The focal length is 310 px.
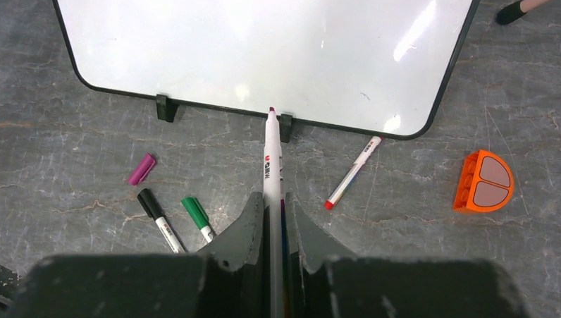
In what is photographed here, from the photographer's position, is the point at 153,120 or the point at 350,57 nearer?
the point at 350,57

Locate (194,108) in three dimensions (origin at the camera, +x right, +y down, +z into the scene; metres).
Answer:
(-0.109, -0.064, 0.388)

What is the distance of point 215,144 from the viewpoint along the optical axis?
0.372m

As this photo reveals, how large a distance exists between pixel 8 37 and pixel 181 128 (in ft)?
1.046

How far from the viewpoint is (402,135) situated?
314mm

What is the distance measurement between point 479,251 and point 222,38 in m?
0.347

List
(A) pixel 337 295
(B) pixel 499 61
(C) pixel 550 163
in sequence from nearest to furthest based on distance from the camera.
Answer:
(A) pixel 337 295 → (C) pixel 550 163 → (B) pixel 499 61

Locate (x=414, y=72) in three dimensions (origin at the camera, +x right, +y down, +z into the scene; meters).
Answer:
(0.124, -0.080, 0.281)

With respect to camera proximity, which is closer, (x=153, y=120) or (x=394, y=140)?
(x=394, y=140)

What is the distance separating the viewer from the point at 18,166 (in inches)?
15.46

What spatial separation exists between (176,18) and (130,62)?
0.293 feet

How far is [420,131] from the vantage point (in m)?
0.308

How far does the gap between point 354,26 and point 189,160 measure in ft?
0.771

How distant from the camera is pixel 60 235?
363 millimetres

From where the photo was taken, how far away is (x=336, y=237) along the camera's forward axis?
33.1 cm

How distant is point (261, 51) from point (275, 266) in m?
0.257

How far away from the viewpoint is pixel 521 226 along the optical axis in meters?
0.315

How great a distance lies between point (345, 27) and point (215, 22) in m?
0.130

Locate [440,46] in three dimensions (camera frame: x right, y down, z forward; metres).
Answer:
(0.139, -0.097, 0.265)

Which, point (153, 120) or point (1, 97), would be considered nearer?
point (153, 120)

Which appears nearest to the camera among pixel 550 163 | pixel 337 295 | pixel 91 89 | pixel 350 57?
pixel 337 295

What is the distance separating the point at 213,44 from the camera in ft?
1.061

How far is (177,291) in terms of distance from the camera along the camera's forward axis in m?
0.031
